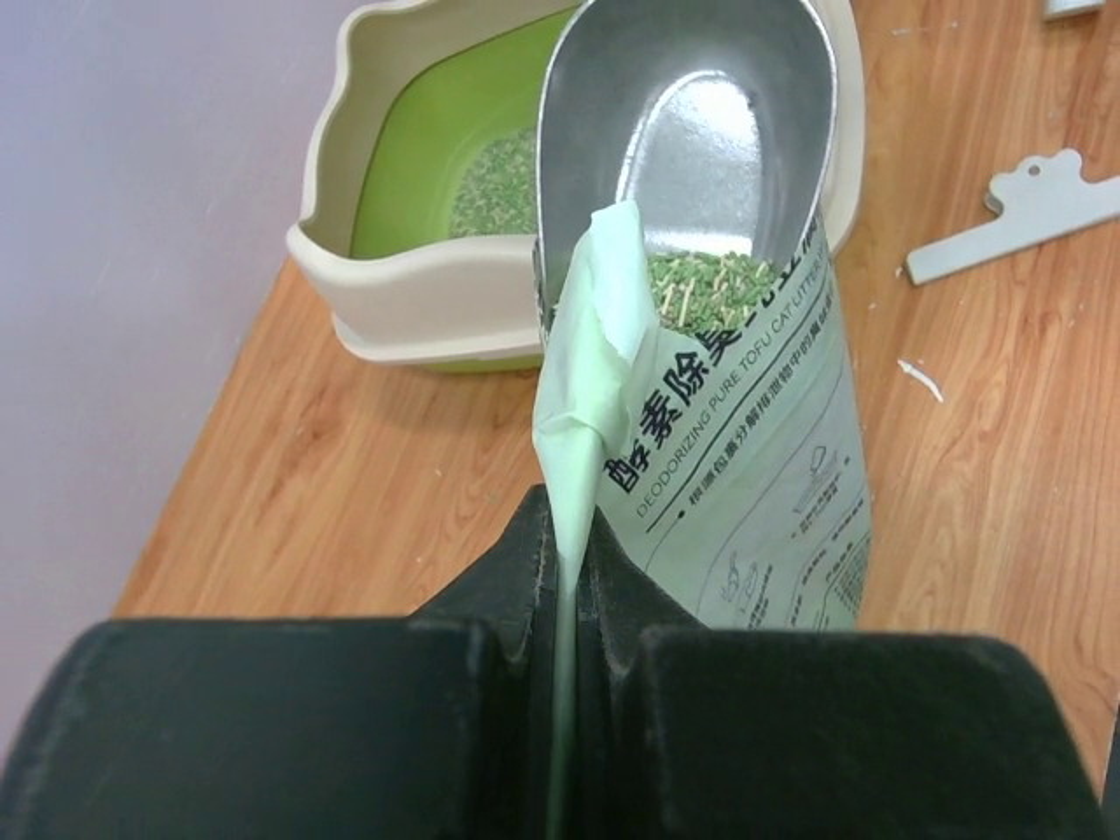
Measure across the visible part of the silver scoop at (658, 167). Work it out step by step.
Physical size ≈ 8.0 cm
Opposite edges: (538, 167), (825, 167)
Apparent size = 825 − 538 = 287 px
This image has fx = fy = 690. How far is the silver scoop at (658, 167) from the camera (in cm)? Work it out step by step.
Depth = focal length × physical size / apparent size = 690 × 8.0 / 287 = 19.2 cm
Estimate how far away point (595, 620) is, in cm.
8.0
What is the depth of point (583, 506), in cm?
11.1
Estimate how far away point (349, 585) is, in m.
0.51
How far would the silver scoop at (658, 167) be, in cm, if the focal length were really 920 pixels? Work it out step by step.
Depth = focal length × physical size / apparent size = 920 × 8.0 / 287 = 25.6 cm
